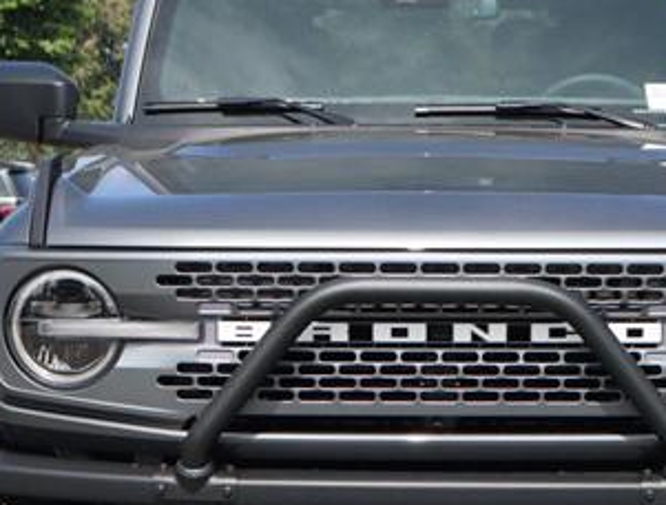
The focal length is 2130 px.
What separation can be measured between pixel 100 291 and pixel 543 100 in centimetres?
176

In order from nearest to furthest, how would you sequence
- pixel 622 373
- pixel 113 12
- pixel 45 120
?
pixel 622 373, pixel 45 120, pixel 113 12

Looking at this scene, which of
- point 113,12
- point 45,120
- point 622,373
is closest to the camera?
point 622,373

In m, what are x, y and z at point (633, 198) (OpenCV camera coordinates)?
(0.60, -0.11, 4.23)

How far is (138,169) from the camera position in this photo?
15.3ft

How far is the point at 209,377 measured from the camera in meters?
4.05

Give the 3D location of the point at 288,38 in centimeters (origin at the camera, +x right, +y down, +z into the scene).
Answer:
(-12, -57, 574)

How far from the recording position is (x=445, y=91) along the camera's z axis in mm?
5585

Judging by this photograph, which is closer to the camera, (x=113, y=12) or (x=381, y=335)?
(x=381, y=335)

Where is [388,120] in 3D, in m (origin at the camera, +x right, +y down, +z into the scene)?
(0.14, -0.34, 5.45)

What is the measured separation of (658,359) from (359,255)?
60 centimetres

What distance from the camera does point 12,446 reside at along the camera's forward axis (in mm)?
4201

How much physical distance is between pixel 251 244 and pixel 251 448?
391 millimetres

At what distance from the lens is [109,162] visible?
4814mm

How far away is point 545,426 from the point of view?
4.02 meters

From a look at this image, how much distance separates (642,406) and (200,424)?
0.82 meters

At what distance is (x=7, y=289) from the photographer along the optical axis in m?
4.16

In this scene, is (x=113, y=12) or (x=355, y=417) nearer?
(x=355, y=417)

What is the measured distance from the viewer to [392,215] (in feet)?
13.5

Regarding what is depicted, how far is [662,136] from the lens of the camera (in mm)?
5208

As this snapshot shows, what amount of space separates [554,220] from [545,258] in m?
0.10

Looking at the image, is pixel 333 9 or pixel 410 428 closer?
pixel 410 428

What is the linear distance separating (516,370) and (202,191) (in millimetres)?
766
